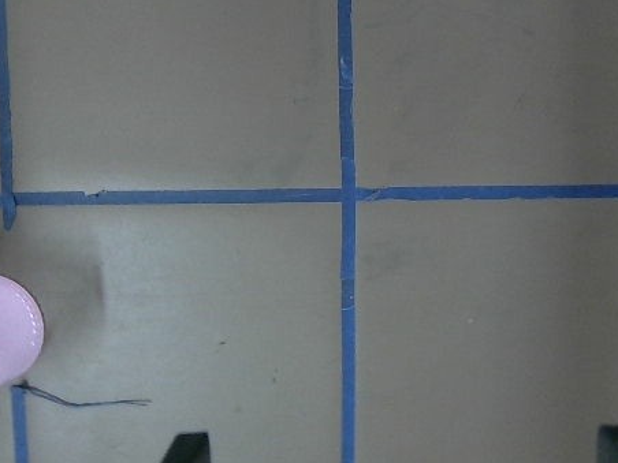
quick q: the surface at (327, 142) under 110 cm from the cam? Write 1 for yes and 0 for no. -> 1
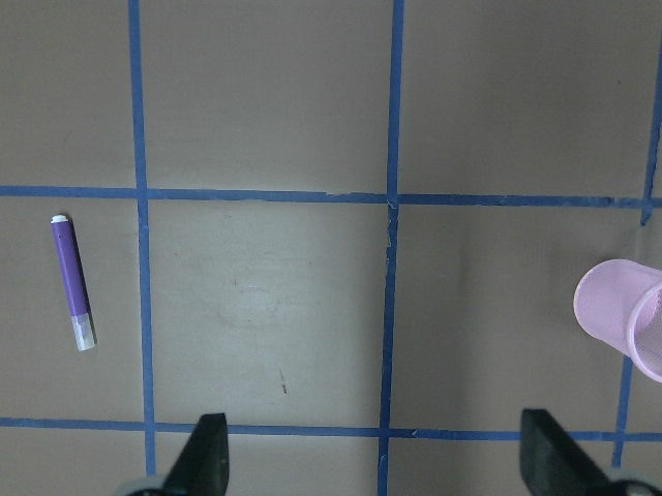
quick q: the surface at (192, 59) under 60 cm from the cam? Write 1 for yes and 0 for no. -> 1
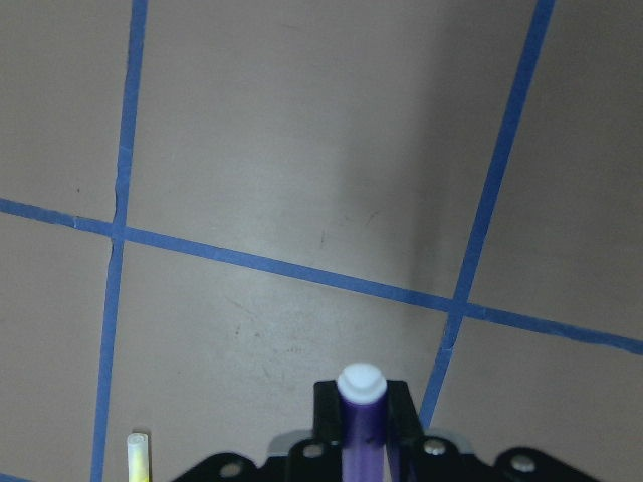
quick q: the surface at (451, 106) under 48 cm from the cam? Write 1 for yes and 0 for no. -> 1
